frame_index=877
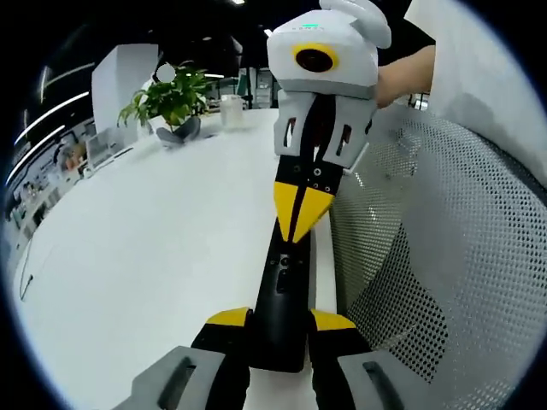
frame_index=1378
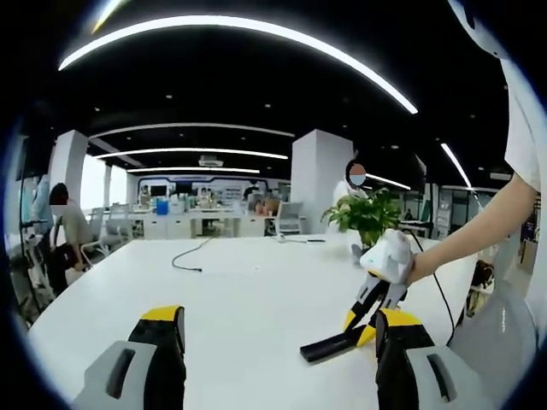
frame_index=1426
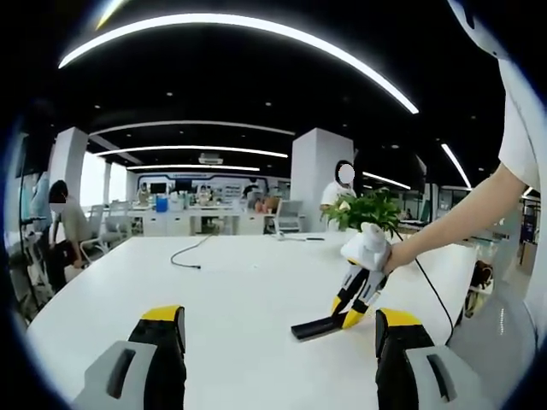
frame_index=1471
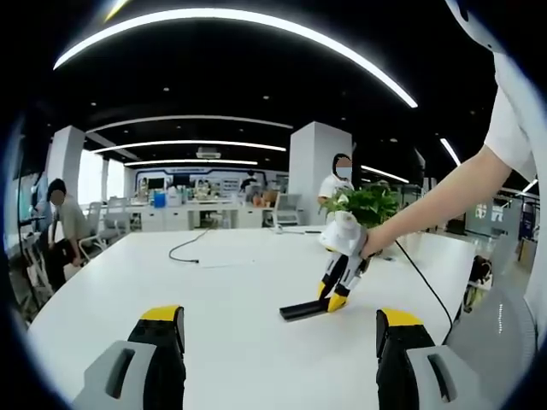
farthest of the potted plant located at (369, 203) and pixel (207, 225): pixel (207, 225)
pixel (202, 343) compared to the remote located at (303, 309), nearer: pixel (202, 343)
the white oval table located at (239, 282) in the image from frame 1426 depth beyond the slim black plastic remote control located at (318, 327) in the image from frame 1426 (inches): 8.1
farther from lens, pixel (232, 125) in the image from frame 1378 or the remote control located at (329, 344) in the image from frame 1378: pixel (232, 125) in the image from frame 1378
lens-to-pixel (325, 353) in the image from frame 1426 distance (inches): 9.4
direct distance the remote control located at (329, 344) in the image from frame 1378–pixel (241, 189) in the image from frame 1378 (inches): 205.5
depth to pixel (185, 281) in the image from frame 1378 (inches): 18.6
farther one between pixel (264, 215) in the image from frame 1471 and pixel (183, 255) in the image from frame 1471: pixel (264, 215) in the image from frame 1471
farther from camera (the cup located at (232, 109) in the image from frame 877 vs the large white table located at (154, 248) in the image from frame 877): cup
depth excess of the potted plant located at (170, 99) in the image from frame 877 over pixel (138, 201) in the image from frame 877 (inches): 6.9
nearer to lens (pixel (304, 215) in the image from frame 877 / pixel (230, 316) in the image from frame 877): pixel (230, 316) in the image from frame 877
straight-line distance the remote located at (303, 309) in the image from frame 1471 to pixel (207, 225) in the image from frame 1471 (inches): 185.9
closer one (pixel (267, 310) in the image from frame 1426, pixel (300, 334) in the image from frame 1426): pixel (300, 334) in the image from frame 1426
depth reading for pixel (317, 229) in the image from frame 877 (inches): 7.8
